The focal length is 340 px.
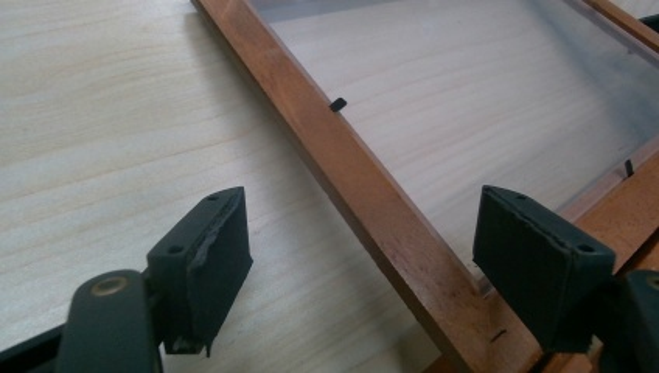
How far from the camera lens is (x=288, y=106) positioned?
104 mm

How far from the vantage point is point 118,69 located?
0.455ft

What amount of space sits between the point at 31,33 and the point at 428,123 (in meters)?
0.179

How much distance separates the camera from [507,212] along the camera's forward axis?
0.083m

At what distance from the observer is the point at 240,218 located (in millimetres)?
91

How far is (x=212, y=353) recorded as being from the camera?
10.8 cm

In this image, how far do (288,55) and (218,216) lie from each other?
0.069 meters

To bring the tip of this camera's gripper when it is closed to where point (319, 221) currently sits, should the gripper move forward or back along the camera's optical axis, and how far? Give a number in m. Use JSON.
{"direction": "forward", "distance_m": 0.026}

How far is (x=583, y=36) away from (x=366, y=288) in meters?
0.282

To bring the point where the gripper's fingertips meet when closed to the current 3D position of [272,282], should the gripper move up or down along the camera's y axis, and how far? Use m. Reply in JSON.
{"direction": "down", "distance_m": 0.028}

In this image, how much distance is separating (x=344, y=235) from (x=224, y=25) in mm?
94

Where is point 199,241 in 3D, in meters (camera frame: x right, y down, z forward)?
(-0.027, 0.011, 0.070)

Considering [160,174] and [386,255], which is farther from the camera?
[160,174]

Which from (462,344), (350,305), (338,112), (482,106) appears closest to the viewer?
(462,344)

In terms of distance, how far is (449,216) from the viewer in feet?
0.524

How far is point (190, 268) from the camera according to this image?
0.064 metres

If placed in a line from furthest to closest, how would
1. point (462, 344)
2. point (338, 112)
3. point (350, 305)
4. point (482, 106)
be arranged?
point (482, 106) → point (350, 305) → point (338, 112) → point (462, 344)

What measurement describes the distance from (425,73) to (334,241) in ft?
0.381

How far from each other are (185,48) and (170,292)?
12.6 centimetres

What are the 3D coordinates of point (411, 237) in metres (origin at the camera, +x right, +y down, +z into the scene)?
(0.022, 0.013, 0.090)

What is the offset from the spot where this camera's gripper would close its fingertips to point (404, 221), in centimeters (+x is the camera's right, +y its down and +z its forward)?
(1.1, 0.2, -2.2)

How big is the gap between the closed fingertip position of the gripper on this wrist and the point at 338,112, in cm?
3.2

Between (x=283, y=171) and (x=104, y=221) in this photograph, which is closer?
(x=104, y=221)

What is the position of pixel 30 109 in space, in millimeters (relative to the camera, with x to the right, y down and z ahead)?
(-109, -28, 122)

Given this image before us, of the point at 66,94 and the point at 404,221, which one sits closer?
the point at 404,221

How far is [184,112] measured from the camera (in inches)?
5.50

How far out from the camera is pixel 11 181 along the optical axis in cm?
11.2
